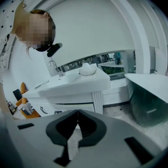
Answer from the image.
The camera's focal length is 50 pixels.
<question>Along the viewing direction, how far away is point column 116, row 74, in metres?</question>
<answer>~1.065 metres</answer>
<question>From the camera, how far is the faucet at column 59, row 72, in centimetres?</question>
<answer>~62.8 centimetres</answer>
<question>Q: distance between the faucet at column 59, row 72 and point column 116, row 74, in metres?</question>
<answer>~1.203 metres</answer>
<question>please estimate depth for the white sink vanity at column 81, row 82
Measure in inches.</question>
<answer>~7.0 inches</answer>
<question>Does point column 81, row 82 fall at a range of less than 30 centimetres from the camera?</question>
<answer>yes</answer>
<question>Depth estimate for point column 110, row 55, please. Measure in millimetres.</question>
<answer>~1217 millimetres</answer>
